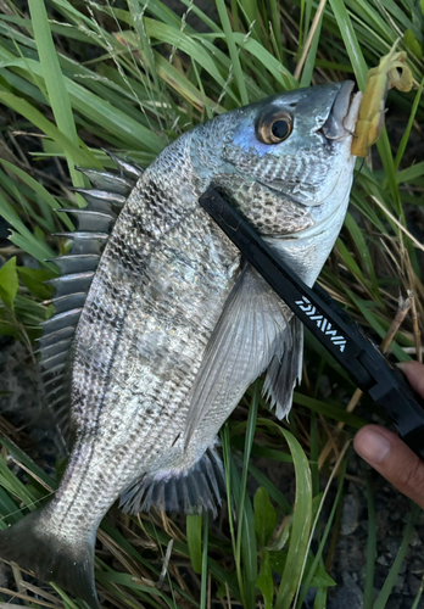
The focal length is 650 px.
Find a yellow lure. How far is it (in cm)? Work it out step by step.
Pixel: (379, 98)
Opposite edges: (355, 155), (397, 40)
Size in the image = √((397 − 355)² + (155 − 40)²) = 122 px
True size ≈ 5.2 cm
Distance from the camera = focal length × true size / size in the image = 650 × 5.2 / 122 = 27.7 cm
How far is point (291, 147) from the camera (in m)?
0.28
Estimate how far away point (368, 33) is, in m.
0.35
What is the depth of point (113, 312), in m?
0.32
